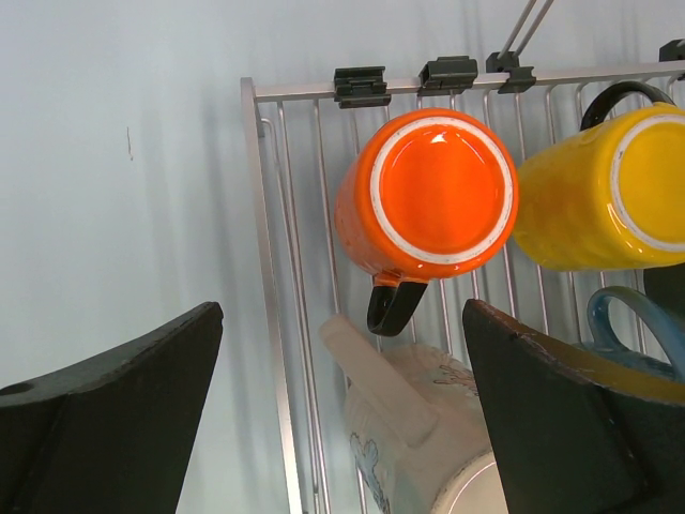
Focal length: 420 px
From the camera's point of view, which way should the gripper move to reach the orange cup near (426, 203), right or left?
right
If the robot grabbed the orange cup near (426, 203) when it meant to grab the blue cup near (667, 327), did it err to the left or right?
left
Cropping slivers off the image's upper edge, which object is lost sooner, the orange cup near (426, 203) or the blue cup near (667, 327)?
the orange cup
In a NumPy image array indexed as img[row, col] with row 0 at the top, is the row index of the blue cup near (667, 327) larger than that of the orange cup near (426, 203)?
yes
